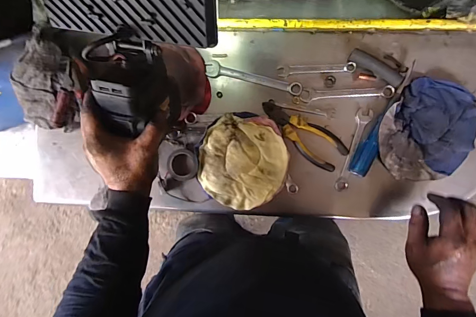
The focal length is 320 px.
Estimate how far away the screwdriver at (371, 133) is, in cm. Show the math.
Opposite edges: (391, 66), (349, 171)
True size parallel to the image plane ≈ 18.5 cm
Apparent size = √((391 − 349)² + (171 − 66)²) = 113 px
Distance from the camera = focal length × true size ÷ apparent size = 320 × 18.5 ÷ 113 = 52.4 cm
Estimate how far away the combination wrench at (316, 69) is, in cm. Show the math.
Opposite edges: (277, 71), (356, 67)
True size parallel to the image plane ≈ 13.2 cm
Apparent size = √((356 − 277)² + (71 − 67)²) = 79 px
Distance from the camera = focal length × true size ÷ apparent size = 320 × 13.2 ÷ 79 = 53.5 cm
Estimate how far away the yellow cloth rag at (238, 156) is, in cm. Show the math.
Opposite edges: (238, 113), (238, 210)
True size parallel to the image plane ≈ 16.4 cm
Apparent size = 210 − 113 = 97 px
Distance from the camera = focal length × true size ÷ apparent size = 320 × 16.4 ÷ 97 = 54.1 cm
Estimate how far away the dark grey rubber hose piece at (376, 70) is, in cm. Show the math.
Opposite edges: (350, 52), (402, 82)
True size parallel to the image plane ≈ 9.8 cm
Apparent size = √((402 − 350)² + (82 − 52)²) = 60 px
Distance from the camera = focal length × true size ÷ apparent size = 320 × 9.8 ÷ 60 = 52.3 cm
